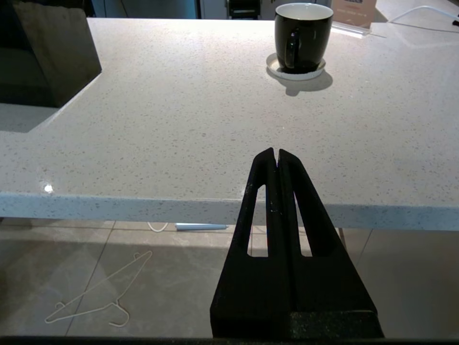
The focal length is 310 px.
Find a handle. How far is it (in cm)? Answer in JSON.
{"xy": [292, 43], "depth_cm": 47.8}
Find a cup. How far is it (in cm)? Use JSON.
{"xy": [303, 19], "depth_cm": 45.4}
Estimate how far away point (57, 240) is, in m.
1.298
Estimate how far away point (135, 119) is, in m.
0.433
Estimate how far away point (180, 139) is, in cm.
39.9
